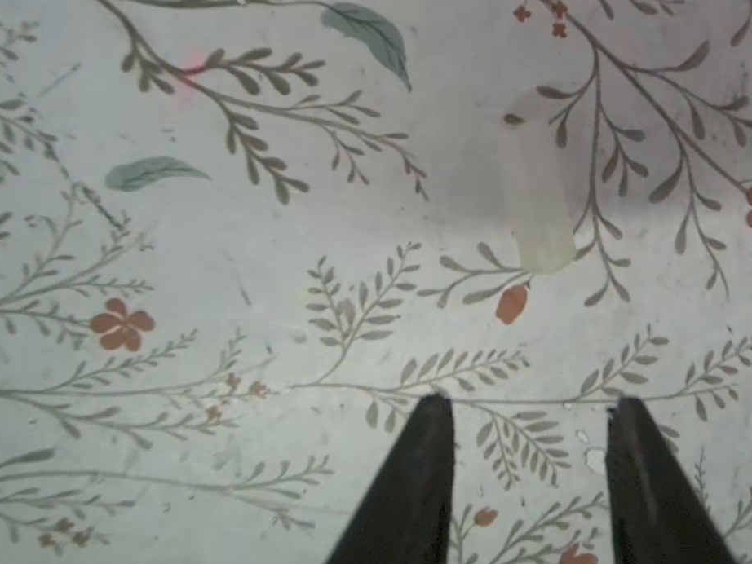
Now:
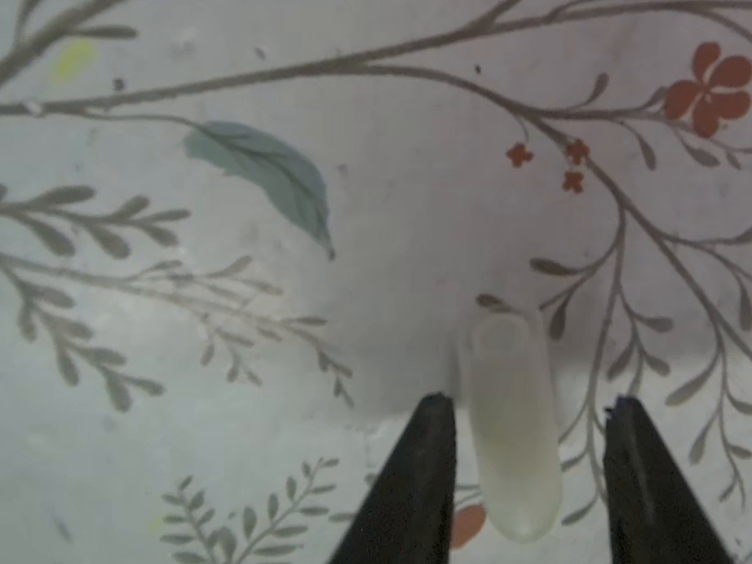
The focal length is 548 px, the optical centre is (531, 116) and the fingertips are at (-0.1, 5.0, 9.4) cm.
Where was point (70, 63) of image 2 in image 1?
out of view
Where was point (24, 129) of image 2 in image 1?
[235, 14]
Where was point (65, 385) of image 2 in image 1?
[251, 185]
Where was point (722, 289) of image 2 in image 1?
[676, 106]
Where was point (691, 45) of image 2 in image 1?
out of view
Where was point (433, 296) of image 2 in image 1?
[475, 116]
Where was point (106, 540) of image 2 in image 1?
[271, 306]
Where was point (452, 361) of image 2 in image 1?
[491, 164]
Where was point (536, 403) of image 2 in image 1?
[553, 197]
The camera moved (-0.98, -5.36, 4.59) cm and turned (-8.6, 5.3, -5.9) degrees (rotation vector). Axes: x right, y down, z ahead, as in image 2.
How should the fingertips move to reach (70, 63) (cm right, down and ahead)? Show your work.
Same point in image 1: out of view, so can't triangulate
Depth by eye ≈ 7.7 cm
Right of the camera = (x - centre x) · depth / focal length = (70 - 531) · 7.7 / 548 = -6.5 cm
Down from the camera = (y - centre y) · depth / focal length = (63 - 116) · 7.7 / 548 = -0.7 cm
Offset = (right, down, depth) - fingertips = (-6.5, -0.7, 7.7) - (-0.1, 5.0, 9.4) = (-6.4, -5.7, -1.7) cm
Between the fingers? no
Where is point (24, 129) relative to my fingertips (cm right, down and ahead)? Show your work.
Same point in image 1: (235, 14)
Lens distortion: small
With the camera's turn undone = (235, 14) rotated by (8.6, -5.3, 5.9) degrees = (168, -119)
Disparity in y = -119 - 129 = -248 px
Pixels from centre = -119 - 116 = -235 px
Depth = (focal length · move down - pixels from centre · move ahead) / disparity = (548 · (-5.36) - (-235) · 4.59) / (-248) = (-2937.28 - (-1078.65)) / (-248) = -1858.63 / (-248) = 7.5 cm
Right of the camera = (x - centre x) · depth / focal length = (24 - 531) · 7.5 / 548 = -6.9 cm
Down from the camera = (y - centre y) · depth / focal length = (129 - 116) · 7.5 / 548 = 0.2 cm
Offset = (right, down, depth) - fingertips = (-6.9, 0.2, 7.5) - (-0.1, 5.0, 9.4) = (-6.8, -4.8, -1.9) cm
Between the fingers? no
